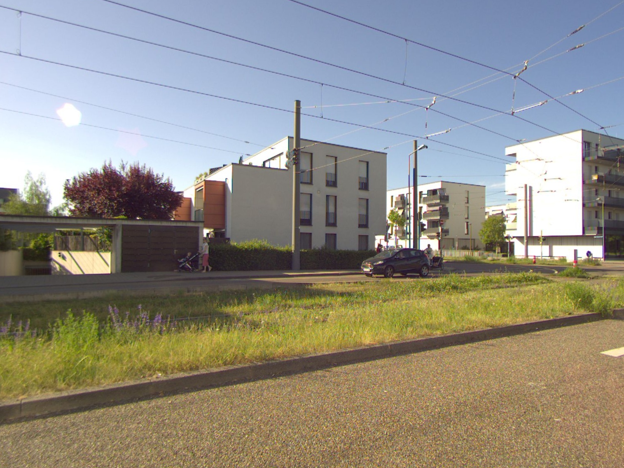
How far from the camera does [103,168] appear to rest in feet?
88.0

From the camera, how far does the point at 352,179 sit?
32.3m

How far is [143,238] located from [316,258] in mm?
10434

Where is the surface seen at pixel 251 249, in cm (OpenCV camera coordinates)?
(-348, 88, 2332)

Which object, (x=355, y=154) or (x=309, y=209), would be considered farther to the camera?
(x=355, y=154)

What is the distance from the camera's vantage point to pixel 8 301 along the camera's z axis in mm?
9699

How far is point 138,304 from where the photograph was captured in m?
8.92

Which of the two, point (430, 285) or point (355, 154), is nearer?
point (430, 285)

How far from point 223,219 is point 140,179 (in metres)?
6.20

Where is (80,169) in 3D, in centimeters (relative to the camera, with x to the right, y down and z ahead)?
(-1759, -470, 3051)

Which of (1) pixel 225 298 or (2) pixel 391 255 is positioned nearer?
(1) pixel 225 298

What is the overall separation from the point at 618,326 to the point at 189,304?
27.8 feet

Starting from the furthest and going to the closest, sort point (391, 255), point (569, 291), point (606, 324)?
point (391, 255) → point (569, 291) → point (606, 324)

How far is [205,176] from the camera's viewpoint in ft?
105

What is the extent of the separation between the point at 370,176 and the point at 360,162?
4.46 ft

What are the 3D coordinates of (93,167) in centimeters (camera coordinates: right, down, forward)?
(-1651, -480, 3030)

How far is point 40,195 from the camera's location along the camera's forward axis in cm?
4960

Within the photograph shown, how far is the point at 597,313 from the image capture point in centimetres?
829

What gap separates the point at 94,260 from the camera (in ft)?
84.7

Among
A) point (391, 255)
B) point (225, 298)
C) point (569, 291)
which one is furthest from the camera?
point (391, 255)

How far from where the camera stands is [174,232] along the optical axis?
69.7 ft

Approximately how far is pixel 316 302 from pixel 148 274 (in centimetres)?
1112

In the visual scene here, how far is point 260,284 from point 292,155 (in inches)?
486
